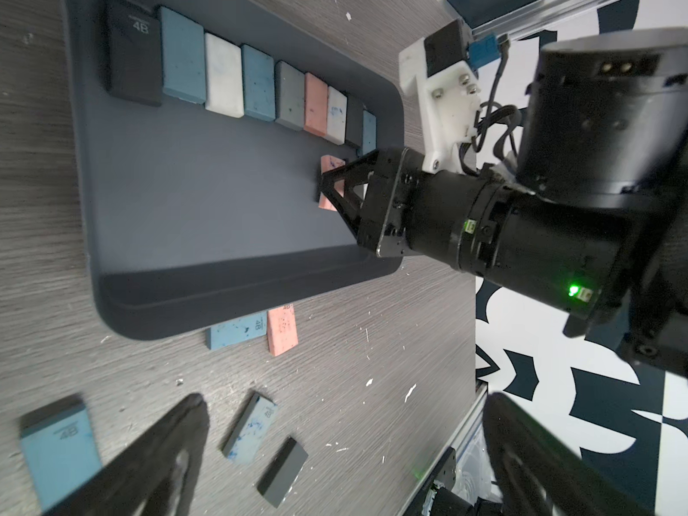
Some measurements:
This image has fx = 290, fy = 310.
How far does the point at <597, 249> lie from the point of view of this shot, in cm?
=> 12.3cm
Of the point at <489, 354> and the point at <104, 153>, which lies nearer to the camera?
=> the point at <104, 153>
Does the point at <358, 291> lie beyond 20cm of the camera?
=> yes
